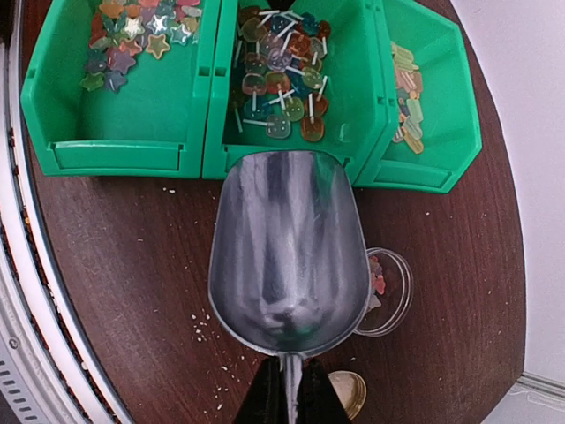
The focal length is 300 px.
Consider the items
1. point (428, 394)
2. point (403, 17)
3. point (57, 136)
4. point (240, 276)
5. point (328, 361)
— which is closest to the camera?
point (240, 276)

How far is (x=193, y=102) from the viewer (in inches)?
6.25

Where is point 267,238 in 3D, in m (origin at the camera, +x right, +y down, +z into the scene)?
(-0.007, 0.009, 0.100)

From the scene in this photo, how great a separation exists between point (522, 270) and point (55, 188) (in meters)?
0.763

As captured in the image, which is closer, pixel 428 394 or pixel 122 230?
pixel 122 230

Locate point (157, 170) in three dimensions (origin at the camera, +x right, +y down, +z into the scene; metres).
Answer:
(-0.088, -0.027, 0.190)

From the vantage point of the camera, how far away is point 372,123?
200mm

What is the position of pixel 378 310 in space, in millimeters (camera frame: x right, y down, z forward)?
(108, 119, 330)

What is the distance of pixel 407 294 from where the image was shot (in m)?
0.348

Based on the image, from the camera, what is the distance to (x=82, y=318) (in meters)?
0.214

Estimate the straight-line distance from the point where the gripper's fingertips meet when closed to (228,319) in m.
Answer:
0.028

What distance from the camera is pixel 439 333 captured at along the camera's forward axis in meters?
0.373

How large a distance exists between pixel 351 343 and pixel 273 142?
0.775 feet

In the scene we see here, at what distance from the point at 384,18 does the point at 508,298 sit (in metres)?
0.549

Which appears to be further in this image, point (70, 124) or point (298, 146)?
point (298, 146)

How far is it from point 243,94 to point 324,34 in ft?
0.342

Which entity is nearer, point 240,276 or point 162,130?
point 240,276

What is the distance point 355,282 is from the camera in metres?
0.102

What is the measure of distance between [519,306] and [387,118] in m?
0.577

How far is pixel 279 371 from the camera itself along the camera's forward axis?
3.20 inches

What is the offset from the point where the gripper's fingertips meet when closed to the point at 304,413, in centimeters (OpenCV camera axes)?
(0.3, -0.3, -2.8)

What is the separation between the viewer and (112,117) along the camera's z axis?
206 millimetres

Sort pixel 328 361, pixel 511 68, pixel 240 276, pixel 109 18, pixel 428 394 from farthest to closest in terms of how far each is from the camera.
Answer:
pixel 511 68, pixel 428 394, pixel 328 361, pixel 109 18, pixel 240 276

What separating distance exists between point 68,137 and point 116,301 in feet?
0.476

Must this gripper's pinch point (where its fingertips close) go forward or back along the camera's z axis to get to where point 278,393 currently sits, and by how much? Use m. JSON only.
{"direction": "back", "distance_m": 0.019}

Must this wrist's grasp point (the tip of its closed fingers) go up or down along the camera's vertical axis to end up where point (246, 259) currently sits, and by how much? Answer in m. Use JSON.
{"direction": "up", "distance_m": 0.038}

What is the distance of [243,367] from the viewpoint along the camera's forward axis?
26.8 cm
